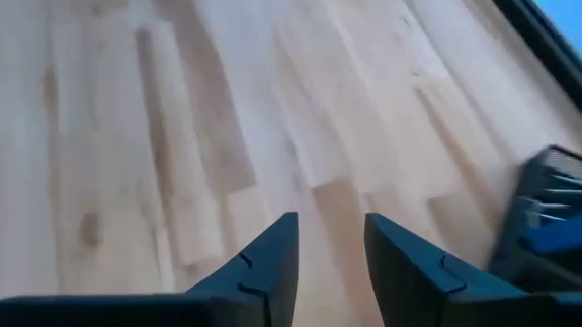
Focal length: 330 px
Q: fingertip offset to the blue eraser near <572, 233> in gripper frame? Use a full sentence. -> Measured from the fingertips in the gripper frame, the blue eraser near <572, 233> lies 19.1 cm right, 7.6 cm down and 11.8 cm forward.
